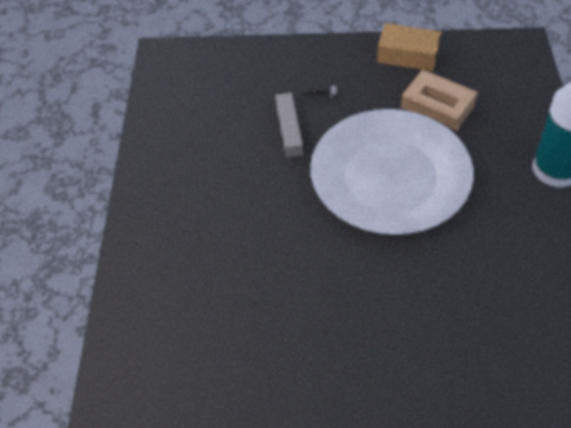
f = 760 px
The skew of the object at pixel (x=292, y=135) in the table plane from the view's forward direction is 4 deg.
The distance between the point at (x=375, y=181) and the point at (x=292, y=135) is 144 mm.
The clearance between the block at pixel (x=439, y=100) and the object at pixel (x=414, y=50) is 30 mm.
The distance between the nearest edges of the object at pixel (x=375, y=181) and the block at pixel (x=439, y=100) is 15 mm.
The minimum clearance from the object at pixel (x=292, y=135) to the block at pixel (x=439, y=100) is 168 mm.
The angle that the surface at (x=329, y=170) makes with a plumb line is 69 deg.
